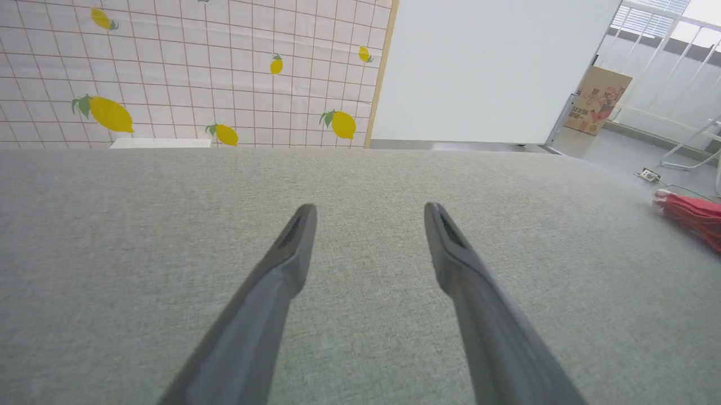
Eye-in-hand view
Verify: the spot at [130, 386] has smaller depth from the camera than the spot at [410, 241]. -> yep
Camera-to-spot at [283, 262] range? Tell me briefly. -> Roughly 0.079 metres from the viewpoint.
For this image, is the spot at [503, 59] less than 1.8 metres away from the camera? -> yep
